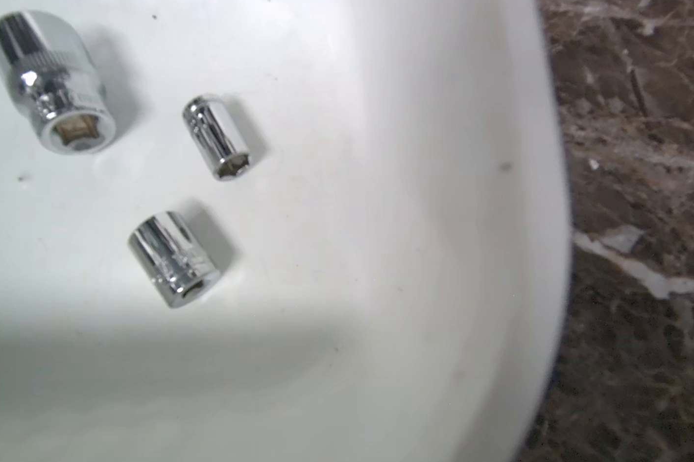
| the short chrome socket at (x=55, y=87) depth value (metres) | 0.090 |
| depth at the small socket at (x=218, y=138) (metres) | 0.099 |
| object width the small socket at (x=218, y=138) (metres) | 0.013 |
